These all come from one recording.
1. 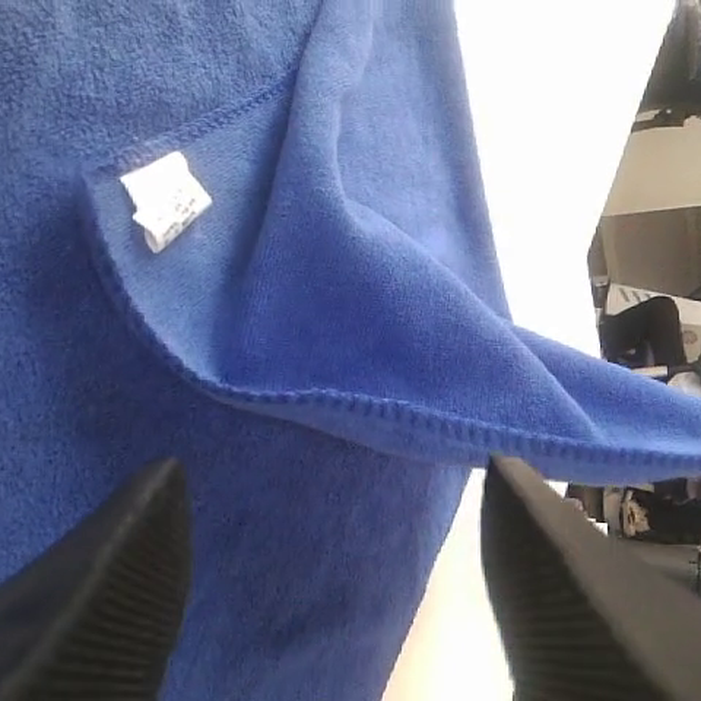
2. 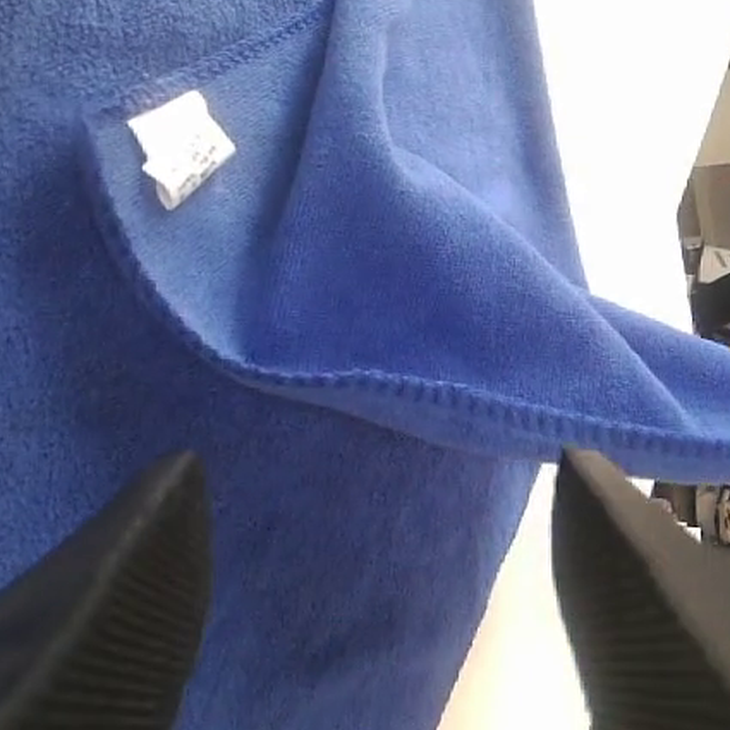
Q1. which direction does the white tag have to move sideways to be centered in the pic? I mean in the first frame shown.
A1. right

